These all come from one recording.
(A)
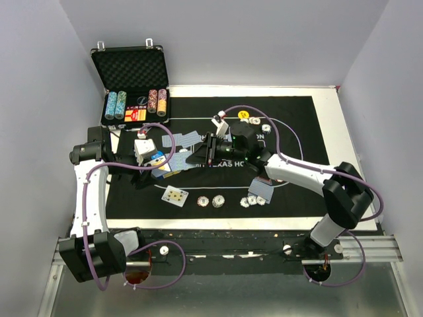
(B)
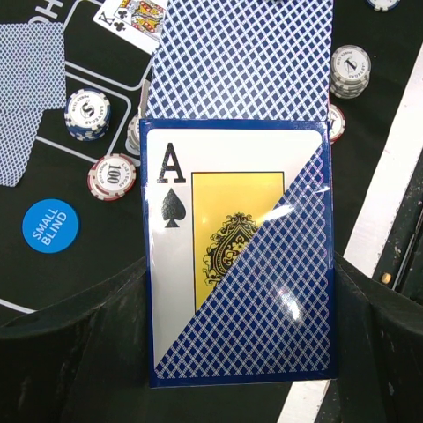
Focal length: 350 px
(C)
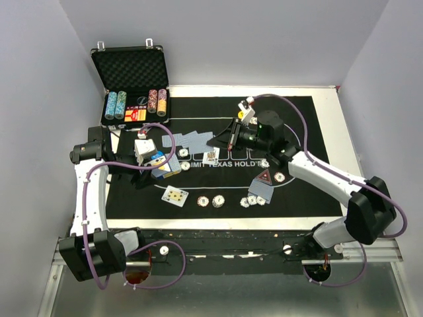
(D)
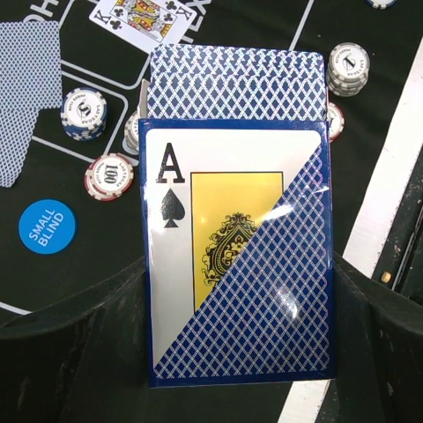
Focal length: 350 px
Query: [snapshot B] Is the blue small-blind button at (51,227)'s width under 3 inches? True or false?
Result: true
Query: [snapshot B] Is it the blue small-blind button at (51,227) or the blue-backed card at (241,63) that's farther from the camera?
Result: the blue small-blind button
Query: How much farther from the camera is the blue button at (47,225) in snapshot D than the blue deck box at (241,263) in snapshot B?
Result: 7.9 inches
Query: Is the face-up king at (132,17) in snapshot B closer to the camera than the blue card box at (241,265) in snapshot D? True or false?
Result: false
